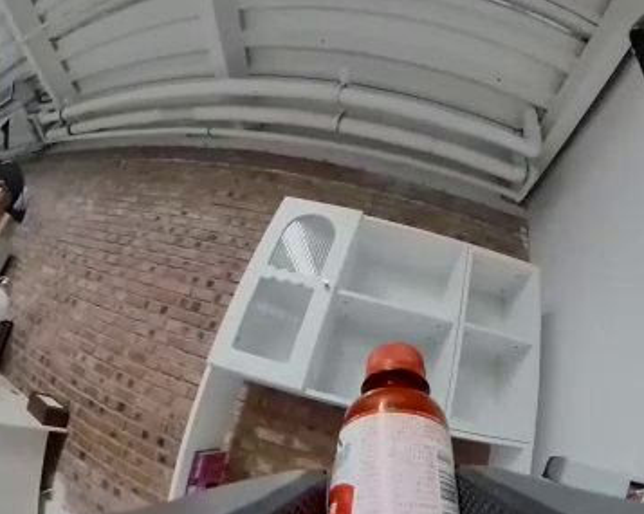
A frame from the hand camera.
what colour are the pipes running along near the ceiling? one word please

white

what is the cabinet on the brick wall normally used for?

it's normally used for storing or displaying things like dishes and household items.

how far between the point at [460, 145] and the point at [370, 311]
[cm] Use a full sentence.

The distance from the point at [460, 145] to the point at [370, 311] is 103 cm.

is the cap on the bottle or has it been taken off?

the cap is on the bottle.

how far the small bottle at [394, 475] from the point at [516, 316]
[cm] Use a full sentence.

Measured point to point, the small bottle at [394, 475] and the point at [516, 316] are 107 cm apart.

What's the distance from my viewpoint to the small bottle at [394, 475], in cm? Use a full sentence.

In this image, the depth of the small bottle at [394, 475] is roughly 7 cm.

